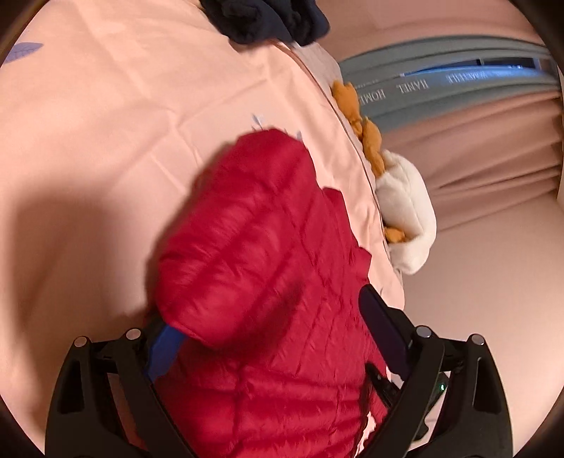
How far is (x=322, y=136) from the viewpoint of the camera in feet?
1.28

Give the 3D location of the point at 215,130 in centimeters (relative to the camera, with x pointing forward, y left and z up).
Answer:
(17.2, 5.7, 8.7)

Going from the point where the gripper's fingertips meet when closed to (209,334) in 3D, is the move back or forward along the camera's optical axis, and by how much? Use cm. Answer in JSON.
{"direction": "back", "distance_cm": 4.2}

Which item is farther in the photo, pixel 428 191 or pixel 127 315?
pixel 428 191

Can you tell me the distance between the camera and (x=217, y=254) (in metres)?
0.10

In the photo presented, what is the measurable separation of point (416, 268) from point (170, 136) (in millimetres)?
903

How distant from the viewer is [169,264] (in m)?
0.09

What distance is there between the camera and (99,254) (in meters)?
0.08

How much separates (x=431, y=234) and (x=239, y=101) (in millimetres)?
773

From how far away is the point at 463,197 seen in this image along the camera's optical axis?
1.07m

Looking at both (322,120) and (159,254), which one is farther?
(322,120)

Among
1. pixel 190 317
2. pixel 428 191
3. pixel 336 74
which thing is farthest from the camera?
pixel 428 191

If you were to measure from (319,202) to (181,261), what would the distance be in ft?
0.48

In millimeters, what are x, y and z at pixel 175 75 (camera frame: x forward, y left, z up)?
(139, 91, 135)

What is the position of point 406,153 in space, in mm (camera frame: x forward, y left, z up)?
(1048, -730, 438)

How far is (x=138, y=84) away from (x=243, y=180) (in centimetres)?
11.4

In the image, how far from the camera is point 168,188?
0.12 metres

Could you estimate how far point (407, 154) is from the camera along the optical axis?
104.9 centimetres

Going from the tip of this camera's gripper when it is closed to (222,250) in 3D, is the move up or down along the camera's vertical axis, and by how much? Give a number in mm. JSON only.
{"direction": "up", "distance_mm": 24}

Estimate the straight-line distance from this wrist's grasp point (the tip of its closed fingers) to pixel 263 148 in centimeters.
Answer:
9.1

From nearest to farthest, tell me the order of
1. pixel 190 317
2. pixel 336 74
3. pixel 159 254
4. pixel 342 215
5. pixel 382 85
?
pixel 190 317, pixel 159 254, pixel 342 215, pixel 336 74, pixel 382 85

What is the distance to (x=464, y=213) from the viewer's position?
1.14 metres

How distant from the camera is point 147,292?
9.6 cm

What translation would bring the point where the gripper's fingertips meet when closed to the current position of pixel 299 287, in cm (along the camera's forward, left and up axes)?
(2.8, -1.5, -0.9)

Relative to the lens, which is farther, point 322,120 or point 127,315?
point 322,120

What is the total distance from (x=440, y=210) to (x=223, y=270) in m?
1.60

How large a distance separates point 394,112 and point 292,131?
0.94 m
